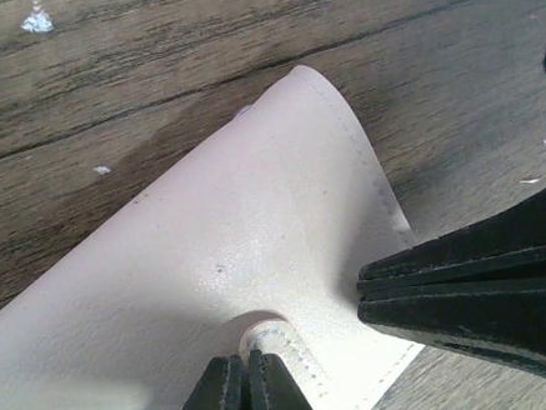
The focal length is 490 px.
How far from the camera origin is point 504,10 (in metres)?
0.140

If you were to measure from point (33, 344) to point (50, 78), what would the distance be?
50 millimetres

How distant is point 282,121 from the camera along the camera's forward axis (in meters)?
0.097

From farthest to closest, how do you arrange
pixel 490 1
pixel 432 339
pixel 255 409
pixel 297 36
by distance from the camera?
pixel 490 1, pixel 297 36, pixel 432 339, pixel 255 409

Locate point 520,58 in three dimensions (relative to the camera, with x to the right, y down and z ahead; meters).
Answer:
(0.071, -0.042, 0.145)

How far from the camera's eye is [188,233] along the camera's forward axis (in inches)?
3.53

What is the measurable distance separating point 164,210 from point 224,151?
0.016 metres

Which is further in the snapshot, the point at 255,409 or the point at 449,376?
the point at 449,376

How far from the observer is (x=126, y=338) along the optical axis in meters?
0.086

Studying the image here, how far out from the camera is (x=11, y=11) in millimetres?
88

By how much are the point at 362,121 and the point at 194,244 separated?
0.058 m

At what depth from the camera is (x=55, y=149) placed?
0.308 ft

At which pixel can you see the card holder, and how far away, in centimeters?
[213, 251], 9.2 centimeters

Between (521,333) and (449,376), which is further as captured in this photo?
(449,376)

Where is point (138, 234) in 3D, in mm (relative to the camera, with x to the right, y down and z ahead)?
(-24, 5, 87)

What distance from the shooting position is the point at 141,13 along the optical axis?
3.86 inches

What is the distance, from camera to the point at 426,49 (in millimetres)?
130

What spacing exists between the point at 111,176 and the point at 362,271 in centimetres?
5.7
